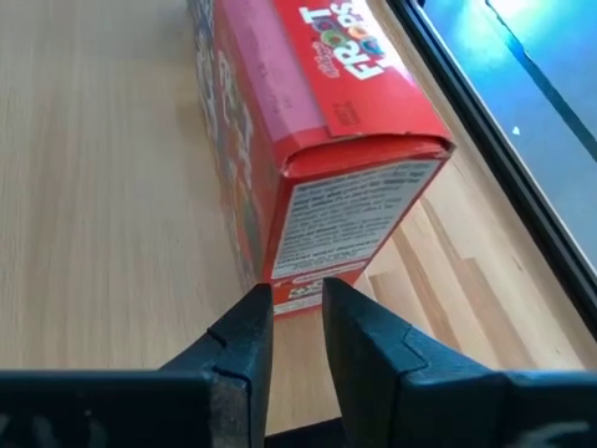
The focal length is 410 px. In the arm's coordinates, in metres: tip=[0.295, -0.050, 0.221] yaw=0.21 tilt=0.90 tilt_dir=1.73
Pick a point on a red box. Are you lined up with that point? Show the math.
Red box: at (316, 148)
Going straight down, the gripper lands at: (272, 363)
Offset right in the image ~ -0.001 m
Offset up in the image ~ 0.018 m
Image right, in the arm's axes = (cos(yaw), sin(yaw)) = (cos(0.21), sin(0.21)) = (0.978, 0.208)
Image up, in the arm's axes = (-sin(yaw), cos(yaw)) = (-0.208, 0.978)
Move = offset right * image right + offset up * image up = -0.001 * (0.978, 0.208) + 0.018 * (-0.208, 0.978) = (-0.005, 0.017) m
Target = tip + move = (0.295, -0.050) + (-0.005, 0.017) = (0.290, -0.033) m
Distance to move = sqrt((-0.005)**2 + 0.017**2) = 0.018 m
Lined up (within 0.02 m)? 0.018 < 0.02, so yes
